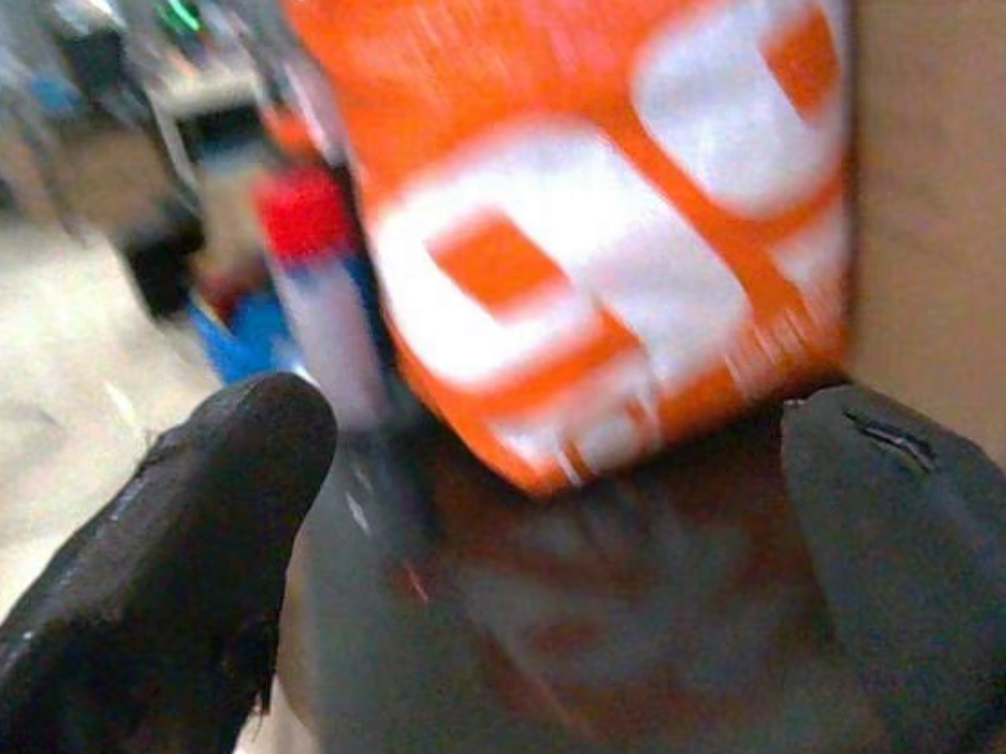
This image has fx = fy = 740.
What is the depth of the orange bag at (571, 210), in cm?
42.5
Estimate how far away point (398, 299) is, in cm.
44.0
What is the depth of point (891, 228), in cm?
39.2
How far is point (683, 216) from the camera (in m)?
0.42
